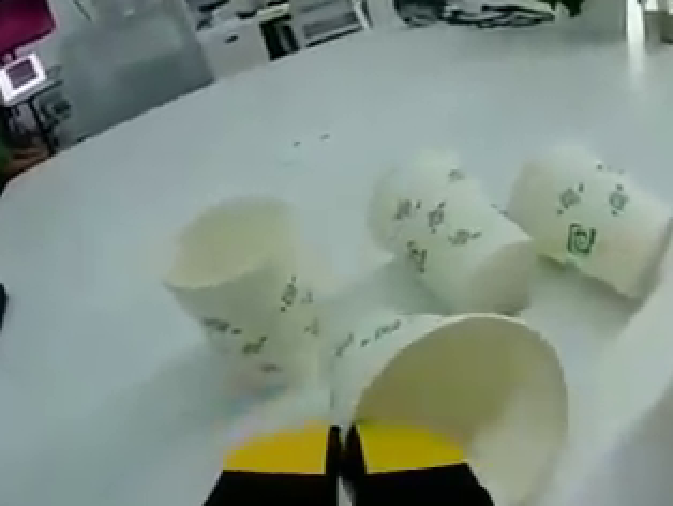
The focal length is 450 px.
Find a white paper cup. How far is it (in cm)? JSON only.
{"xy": [247, 279], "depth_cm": 18.6}
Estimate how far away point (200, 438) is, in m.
0.206
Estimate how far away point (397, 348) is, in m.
0.112
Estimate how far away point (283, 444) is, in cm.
9.2
